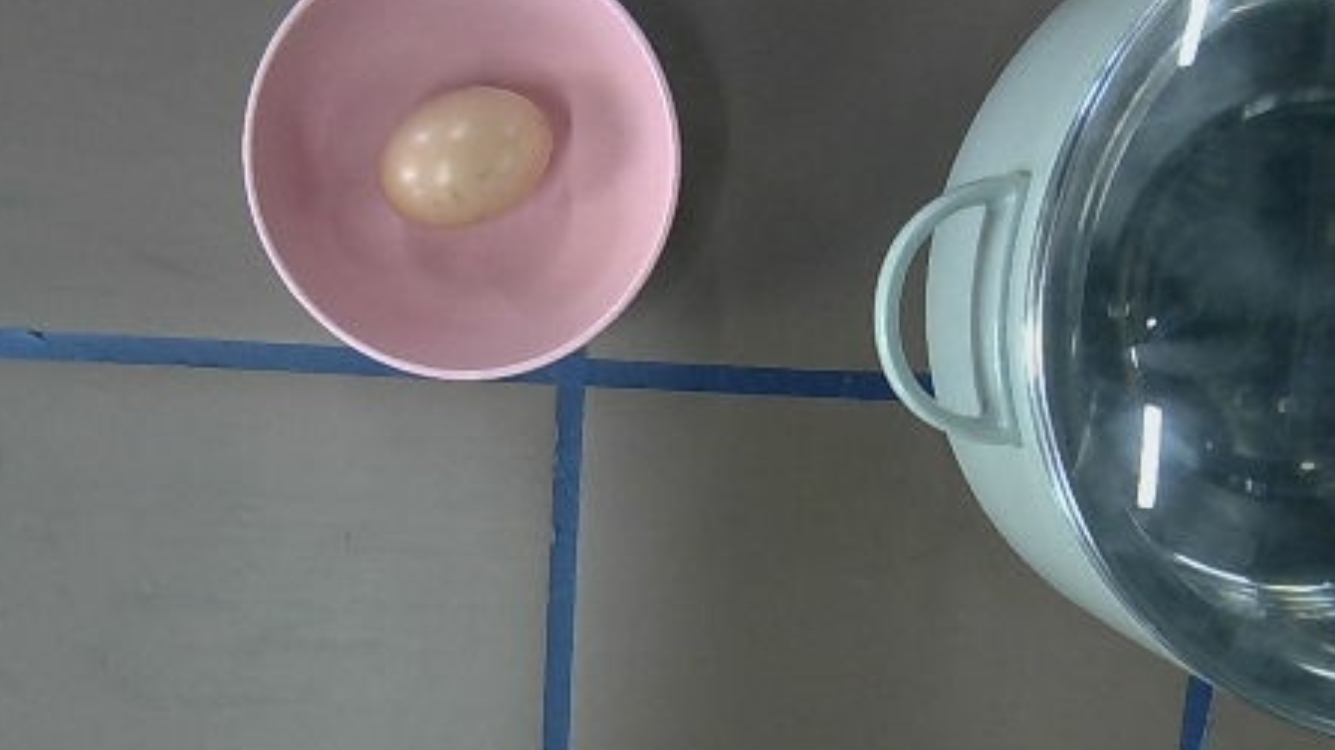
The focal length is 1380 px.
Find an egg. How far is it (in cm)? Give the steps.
Position in the image: (470, 150)
Endpoints: (383, 158), (551, 158)
Size in pixels = 551 - 383 = 168 px
Real size ≈ 5.4 cm
Depth = focal length * real size / size in pixels = 1380 * 5.4 / 168 = 44.4 cm
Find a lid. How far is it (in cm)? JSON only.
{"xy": [1276, 300], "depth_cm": 43.3}
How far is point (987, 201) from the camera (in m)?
0.374
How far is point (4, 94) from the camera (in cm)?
47.2
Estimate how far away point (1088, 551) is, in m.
0.377
